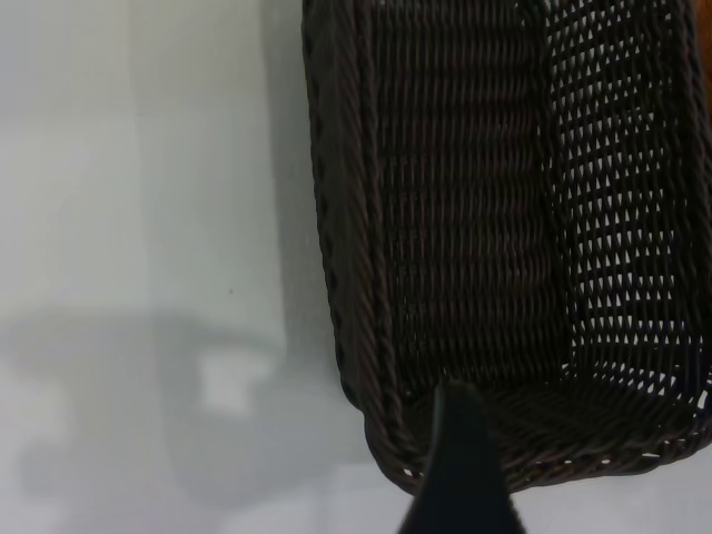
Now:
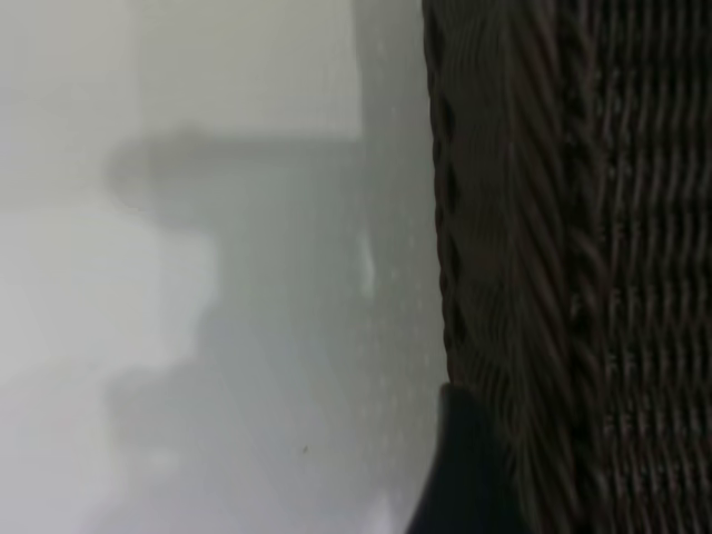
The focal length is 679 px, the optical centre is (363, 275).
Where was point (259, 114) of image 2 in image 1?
[214, 95]
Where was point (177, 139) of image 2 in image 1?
[163, 106]
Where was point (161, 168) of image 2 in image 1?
[153, 123]
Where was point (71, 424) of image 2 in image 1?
[89, 277]
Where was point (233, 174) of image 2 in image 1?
[197, 129]
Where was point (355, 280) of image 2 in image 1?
[274, 198]
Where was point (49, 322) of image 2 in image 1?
[78, 211]
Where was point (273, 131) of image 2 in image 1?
[223, 105]
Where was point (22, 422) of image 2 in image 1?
[57, 274]
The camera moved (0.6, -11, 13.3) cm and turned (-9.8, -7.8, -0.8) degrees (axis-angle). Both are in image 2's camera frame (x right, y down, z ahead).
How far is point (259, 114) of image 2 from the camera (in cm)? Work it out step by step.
Same point in image 1: (214, 95)
Lens distortion: small
With the camera's turn undone = (214, 95) rotated by (9.8, 7.8, 0.8) degrees = (306, -33)
Parallax in y = -33 − 114 = -147 px
Pixels from centre = -33 − 275 = -308 px
Depth = (focal length × move down − pixels from centre × move ahead) / parallax = (679 × (-11) − (-308) × 13.3) / (-147) = (-7469 − (-4096.4)) / (-147) = -3372.6 / (-147) = 22.9 cm
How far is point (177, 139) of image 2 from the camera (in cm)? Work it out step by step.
Same point in image 1: (163, 106)
Lens distortion: small
With the camera's turn undone = (163, 106) rotated by (9.8, 7.8, 0.8) degrees = (255, -19)
Parallax in y = -19 − 139 = -158 px
Pixels from centre = -19 − 275 = -294 px
Depth = (focal length × move down − pixels from centre × move ahead) / parallax = (679 × (-11) − (-294) × 13.3) / (-158) = (-7469 − (-3910.2)) / (-158) = -3558.8 / (-158) = 22.5 cm
